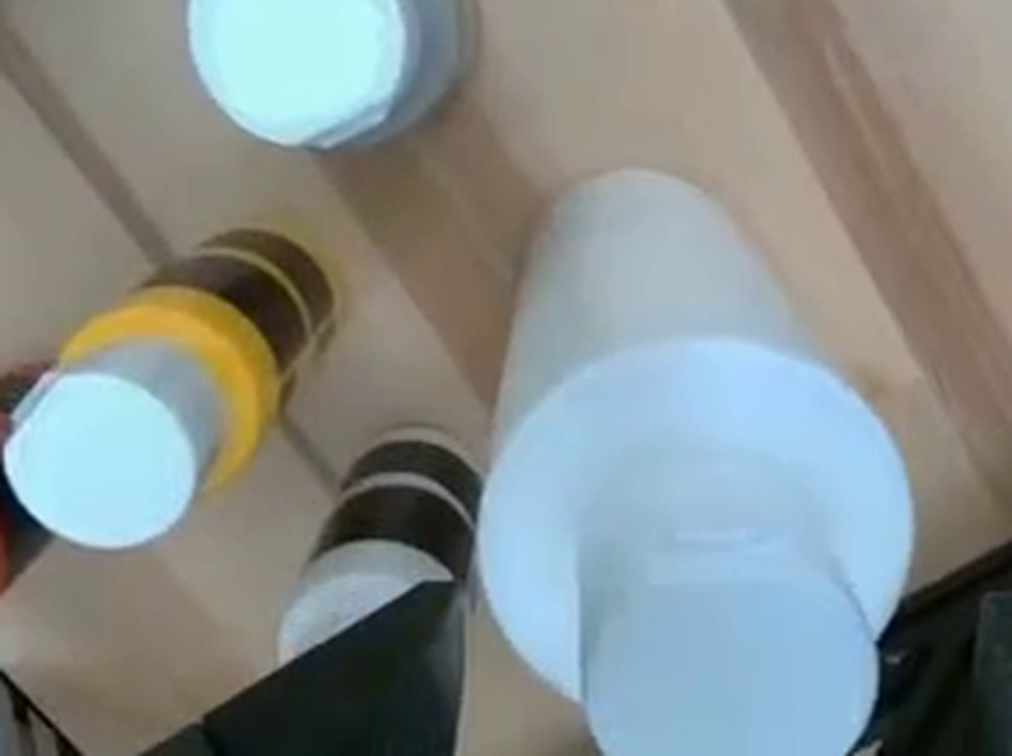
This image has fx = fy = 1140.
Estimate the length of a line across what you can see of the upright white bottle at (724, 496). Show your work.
True size ≈ 4.8 cm
Edge pixels: (490, 459), (912, 527)
Apparent size = sqrt((912 - 490)^2 + (527 - 459)^2) = 427 px
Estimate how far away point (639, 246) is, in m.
0.176
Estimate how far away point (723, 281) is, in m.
0.150
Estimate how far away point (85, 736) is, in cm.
29.1
